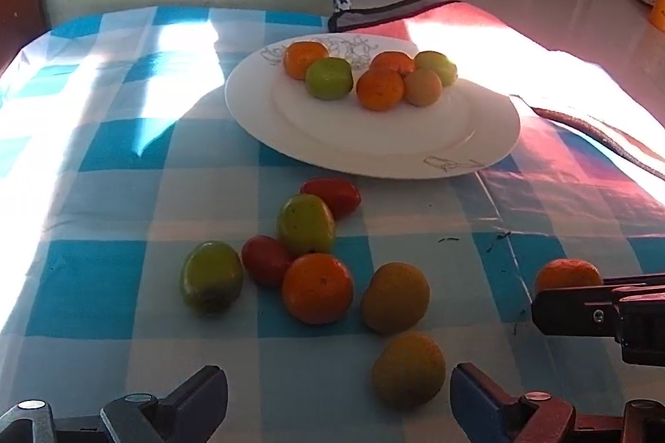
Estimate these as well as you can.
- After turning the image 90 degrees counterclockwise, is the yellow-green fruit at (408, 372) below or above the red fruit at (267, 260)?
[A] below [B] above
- [B]
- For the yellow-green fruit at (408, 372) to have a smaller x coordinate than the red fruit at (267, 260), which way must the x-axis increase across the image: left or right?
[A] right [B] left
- [B]
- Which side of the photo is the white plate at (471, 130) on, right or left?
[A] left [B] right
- [B]
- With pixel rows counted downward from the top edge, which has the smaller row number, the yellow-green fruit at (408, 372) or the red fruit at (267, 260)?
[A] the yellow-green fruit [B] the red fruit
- [B]
